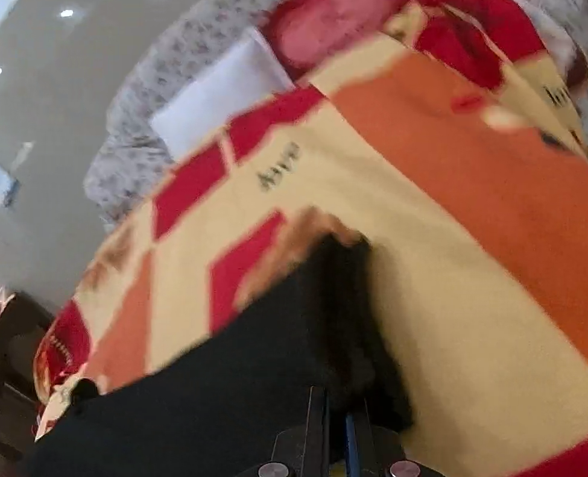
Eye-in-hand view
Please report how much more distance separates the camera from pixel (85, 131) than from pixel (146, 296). Depth difference is 0.981 m.
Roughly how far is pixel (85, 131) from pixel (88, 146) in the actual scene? About 0.067 m, straight-line.
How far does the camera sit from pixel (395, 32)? It's about 0.651 m away.
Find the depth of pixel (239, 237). Roughly 0.325 m from the viewpoint.
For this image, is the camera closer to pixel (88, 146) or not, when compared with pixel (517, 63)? No.
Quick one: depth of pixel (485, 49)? The camera is 0.400 m from pixel (485, 49).
